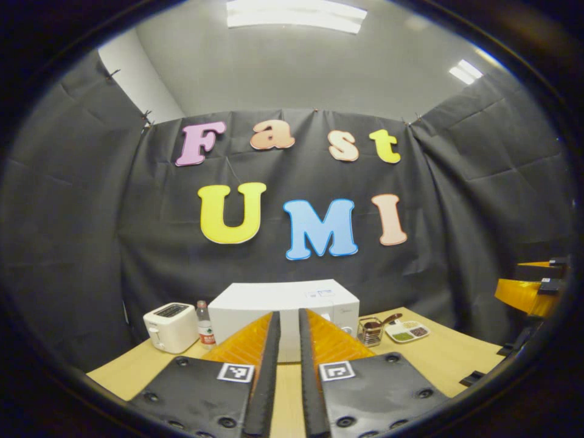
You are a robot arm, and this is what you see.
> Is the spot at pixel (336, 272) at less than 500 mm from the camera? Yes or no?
No.
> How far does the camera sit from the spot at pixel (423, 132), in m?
1.059 m.
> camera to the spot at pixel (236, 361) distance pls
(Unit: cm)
6.9 cm.
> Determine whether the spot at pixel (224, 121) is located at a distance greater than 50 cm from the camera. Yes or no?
Yes.
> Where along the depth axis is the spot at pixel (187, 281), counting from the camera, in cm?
79.8 cm.
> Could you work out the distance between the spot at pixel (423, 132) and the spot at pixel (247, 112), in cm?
126.8 cm.
